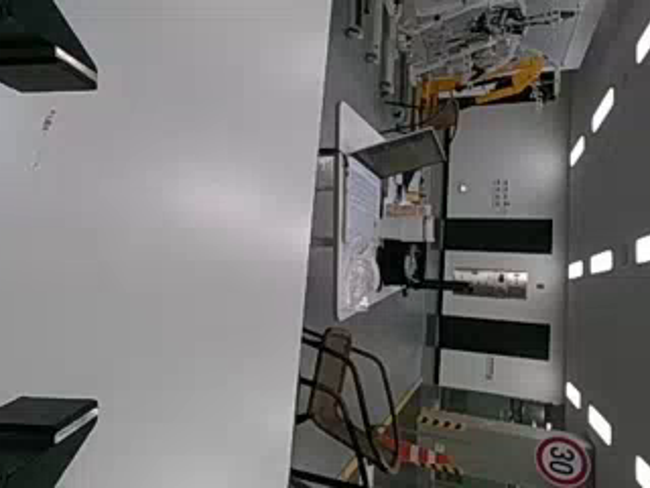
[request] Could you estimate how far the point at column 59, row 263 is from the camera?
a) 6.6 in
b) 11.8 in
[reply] b) 11.8 in
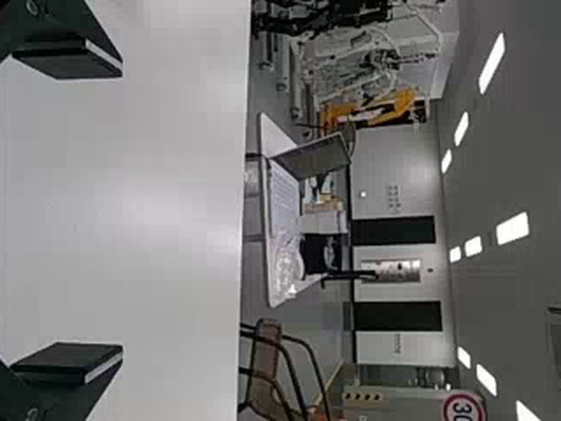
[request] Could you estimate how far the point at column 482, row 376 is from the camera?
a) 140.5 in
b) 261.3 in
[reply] b) 261.3 in
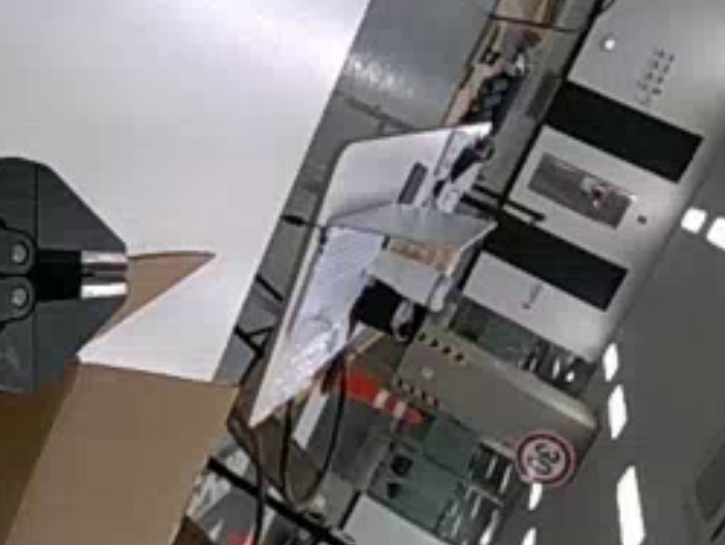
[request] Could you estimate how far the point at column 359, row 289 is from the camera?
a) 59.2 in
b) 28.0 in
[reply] a) 59.2 in
